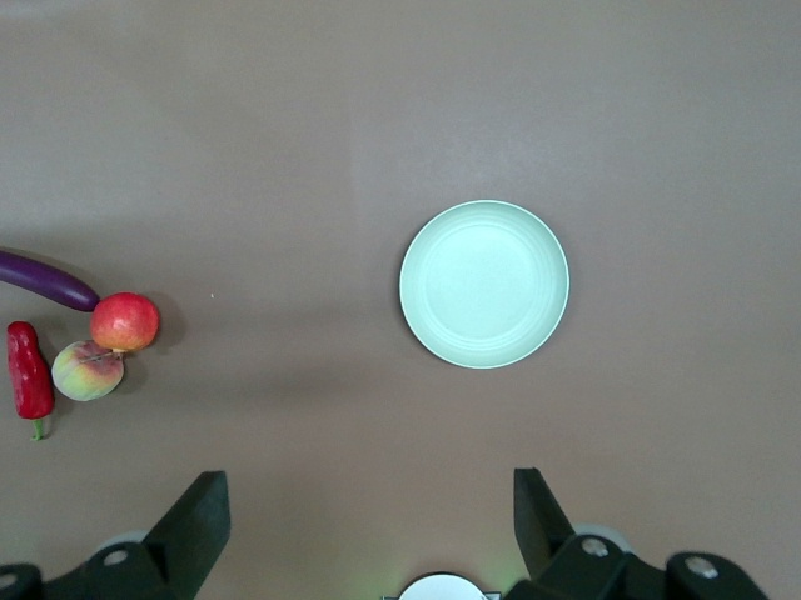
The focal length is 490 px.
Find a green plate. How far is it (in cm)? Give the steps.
Pixel: (484, 280)
Endpoints: (423, 344), (544, 224)
Size in pixels = √((544 − 423)² + (344 − 224)²) = 170 px
True size ≈ 22.8 cm
Distance from the camera = focal length × true size / size in pixels = 490 × 22.8 / 170 = 65.7 cm
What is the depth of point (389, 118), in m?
0.64
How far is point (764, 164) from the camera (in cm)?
64.4
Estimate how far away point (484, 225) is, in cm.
65.2
